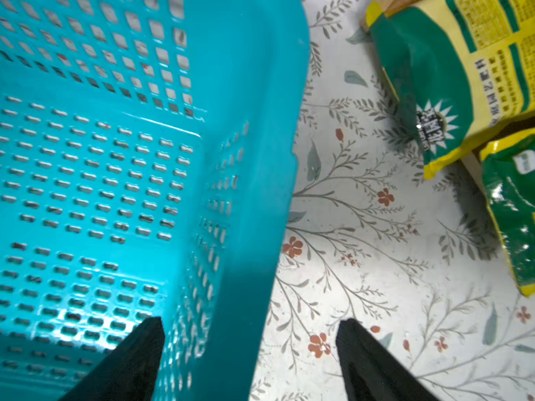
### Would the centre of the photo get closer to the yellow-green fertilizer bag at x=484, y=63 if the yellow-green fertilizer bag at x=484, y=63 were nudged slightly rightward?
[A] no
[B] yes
[A]

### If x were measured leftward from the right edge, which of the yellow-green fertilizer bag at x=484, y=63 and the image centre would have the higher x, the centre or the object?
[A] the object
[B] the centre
[B]

